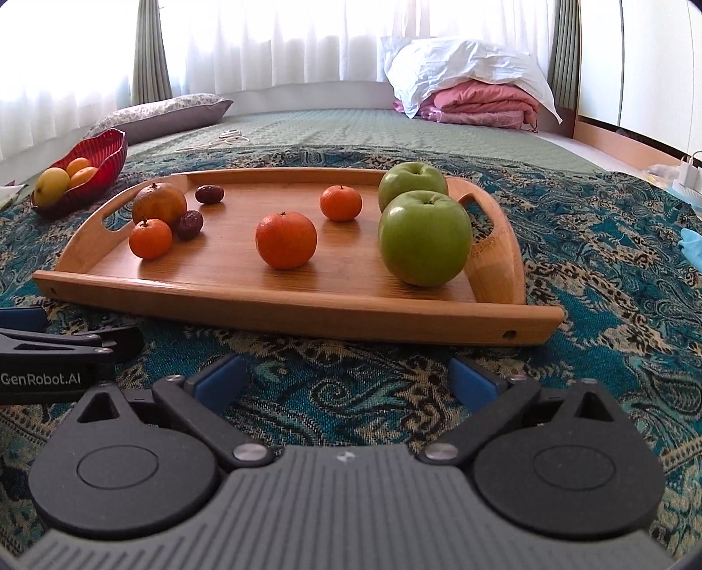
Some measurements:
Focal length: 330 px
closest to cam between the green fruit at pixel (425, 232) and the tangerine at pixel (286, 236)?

green fruit

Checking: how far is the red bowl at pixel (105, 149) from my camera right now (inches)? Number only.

18.7

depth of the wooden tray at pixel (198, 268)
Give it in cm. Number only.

21.9

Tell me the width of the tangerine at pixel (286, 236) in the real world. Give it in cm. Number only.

4.0

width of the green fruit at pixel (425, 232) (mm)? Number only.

54

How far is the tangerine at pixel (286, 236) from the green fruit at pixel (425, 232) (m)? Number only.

0.084

